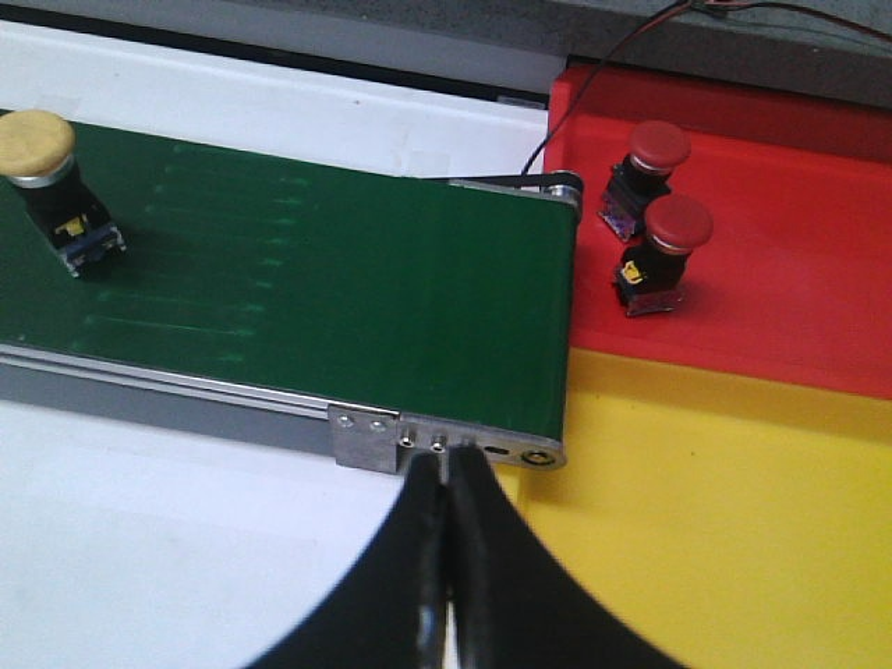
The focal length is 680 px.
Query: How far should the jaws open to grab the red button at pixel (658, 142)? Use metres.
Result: 0.036 metres
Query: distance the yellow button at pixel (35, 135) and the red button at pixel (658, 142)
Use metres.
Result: 0.334 metres
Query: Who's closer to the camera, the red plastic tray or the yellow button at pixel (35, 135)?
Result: The yellow button
